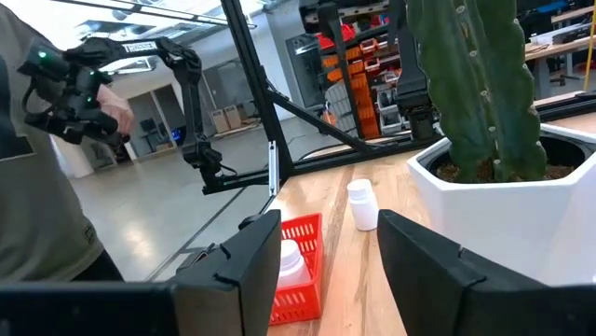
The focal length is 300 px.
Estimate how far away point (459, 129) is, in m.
0.240
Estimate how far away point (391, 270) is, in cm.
9.2
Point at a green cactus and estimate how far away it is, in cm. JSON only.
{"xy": [467, 31], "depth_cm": 20.6}
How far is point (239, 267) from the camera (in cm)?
6.4
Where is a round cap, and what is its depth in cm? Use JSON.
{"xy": [358, 187], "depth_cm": 44.7}
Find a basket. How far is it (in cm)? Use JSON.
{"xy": [296, 301], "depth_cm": 31.8}
